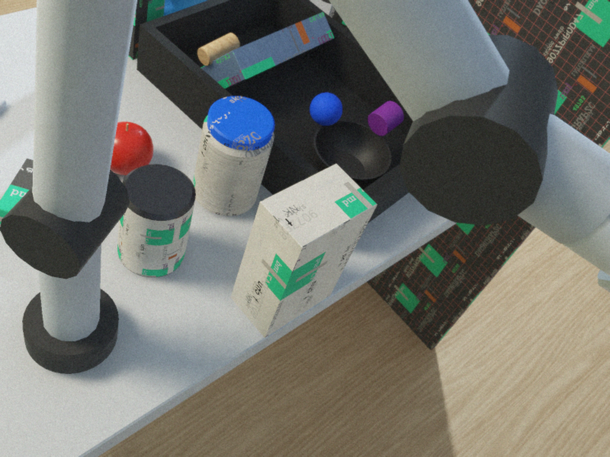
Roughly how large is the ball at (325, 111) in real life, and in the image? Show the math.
Actual size ~ 4.1 cm
Edges: (325, 93), (325, 125)
Apparent size = 125 - 93 = 32 px
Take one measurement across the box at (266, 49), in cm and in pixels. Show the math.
Actual size ~ 3.8 cm
Edges: (261, 38), (274, 65)
Apparent size = sqrt((274 - 261)**2 + (65 - 38)**2) = 30 px
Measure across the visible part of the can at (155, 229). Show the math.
Actual size ~ 12.4 cm
Edges: (151, 276), (161, 165)
Apparent size = sqrt((161 - 151)**2 + (276 - 165)**2) = 111 px
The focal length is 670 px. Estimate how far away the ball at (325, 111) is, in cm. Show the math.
Depth = focal length * actual size / apparent size = 670 * 4.1 / 32 = 85.8 cm
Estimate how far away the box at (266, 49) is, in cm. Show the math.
Depth = focal length * actual size / apparent size = 670 * 3.8 / 30 = 84.9 cm
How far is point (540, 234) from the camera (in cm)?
227.8
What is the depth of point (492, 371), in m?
1.889
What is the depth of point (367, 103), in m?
1.008
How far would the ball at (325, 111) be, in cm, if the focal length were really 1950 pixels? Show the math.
Depth = focal length * actual size / apparent size = 1950 * 4.1 / 32 = 249.8 cm
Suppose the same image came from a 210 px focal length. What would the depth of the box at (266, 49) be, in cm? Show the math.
Depth = focal length * actual size / apparent size = 210 * 3.8 / 30 = 26.6 cm
